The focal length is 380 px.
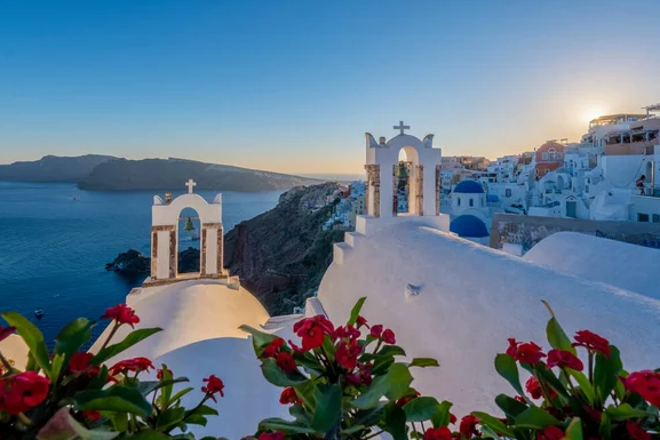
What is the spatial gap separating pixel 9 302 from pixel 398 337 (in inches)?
1236

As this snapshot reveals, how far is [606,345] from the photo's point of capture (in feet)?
4.03

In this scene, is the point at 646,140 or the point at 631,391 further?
the point at 646,140

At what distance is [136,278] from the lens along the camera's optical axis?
31882 millimetres

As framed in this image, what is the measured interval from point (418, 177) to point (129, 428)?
18.5 ft

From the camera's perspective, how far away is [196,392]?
3.67m

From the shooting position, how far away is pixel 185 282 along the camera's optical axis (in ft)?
21.7

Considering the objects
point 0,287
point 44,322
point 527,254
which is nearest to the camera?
point 527,254

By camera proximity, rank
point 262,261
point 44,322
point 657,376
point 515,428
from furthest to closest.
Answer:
point 262,261 > point 44,322 > point 515,428 > point 657,376

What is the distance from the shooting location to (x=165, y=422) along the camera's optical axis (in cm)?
135

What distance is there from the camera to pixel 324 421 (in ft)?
3.77

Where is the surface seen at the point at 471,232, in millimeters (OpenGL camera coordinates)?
(6221, -553, -16770)

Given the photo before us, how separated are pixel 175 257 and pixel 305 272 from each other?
1001 inches

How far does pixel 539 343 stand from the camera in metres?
2.70

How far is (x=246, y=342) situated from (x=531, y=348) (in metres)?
3.90

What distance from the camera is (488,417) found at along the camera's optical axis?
4.34ft

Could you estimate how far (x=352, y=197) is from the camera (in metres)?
40.4

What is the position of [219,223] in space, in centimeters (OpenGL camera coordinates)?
(-207, -6, -709)

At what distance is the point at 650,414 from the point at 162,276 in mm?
7024

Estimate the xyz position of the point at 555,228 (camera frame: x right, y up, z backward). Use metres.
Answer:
(7.13, -0.25, -12.12)

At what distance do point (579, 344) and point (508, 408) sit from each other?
326mm

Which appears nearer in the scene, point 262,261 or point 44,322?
point 44,322

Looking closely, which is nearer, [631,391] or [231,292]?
[631,391]
